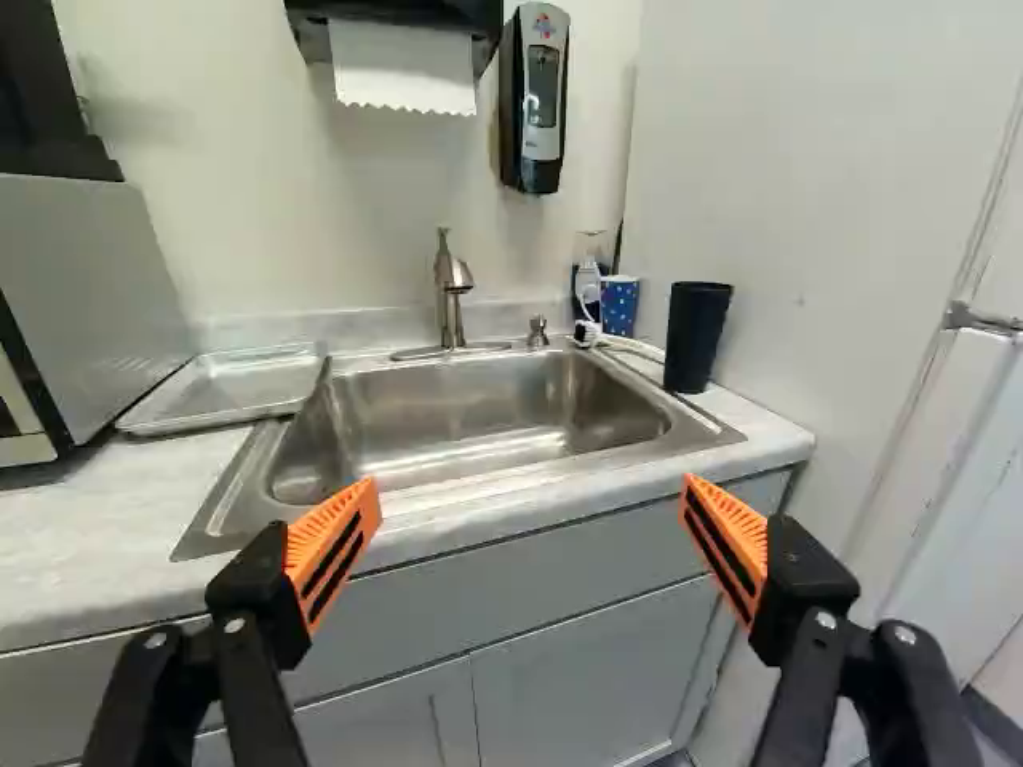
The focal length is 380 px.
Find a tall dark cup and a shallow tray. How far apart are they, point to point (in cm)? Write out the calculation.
Tall dark cup: pixel (694, 334), depth ≈ 59.2 cm
Shallow tray: pixel (224, 389), depth ≈ 67.5 cm
Gap across the image ≈ 80.3 cm
Depth gap = 67.5 − 59.2 = 8.3 cm
Total distance = √(gap across the image² + depth gap²) = √(80.3² + 8.3²) = 80.7 cm
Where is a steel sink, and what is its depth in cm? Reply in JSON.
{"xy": [481, 417], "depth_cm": 84.3}
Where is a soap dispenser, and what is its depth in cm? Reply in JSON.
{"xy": [534, 98], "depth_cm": 70.2}
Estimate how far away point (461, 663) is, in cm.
44.3
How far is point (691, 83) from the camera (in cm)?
63.9
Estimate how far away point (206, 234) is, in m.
0.70
